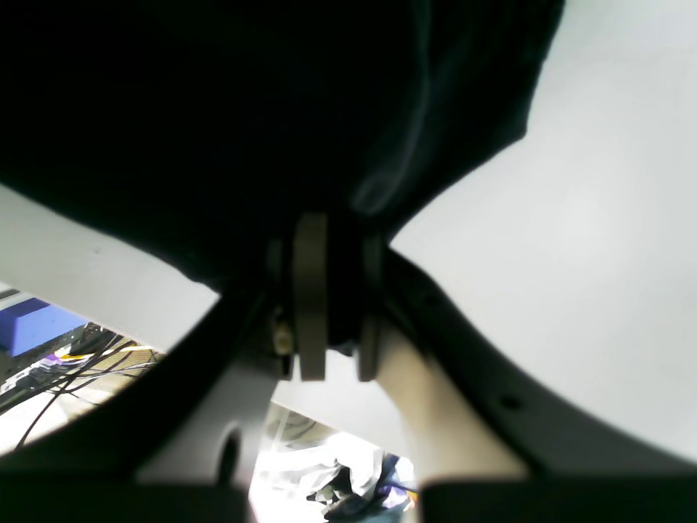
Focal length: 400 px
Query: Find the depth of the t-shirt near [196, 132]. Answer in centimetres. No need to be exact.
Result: 13 centimetres
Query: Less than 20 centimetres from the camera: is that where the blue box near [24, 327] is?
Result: no
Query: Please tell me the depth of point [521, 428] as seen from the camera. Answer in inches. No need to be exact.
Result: 2 inches
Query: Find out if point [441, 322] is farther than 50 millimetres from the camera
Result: yes
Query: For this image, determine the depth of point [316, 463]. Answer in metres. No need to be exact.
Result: 0.77 metres
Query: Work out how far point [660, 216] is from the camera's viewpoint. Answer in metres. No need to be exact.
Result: 0.14 metres
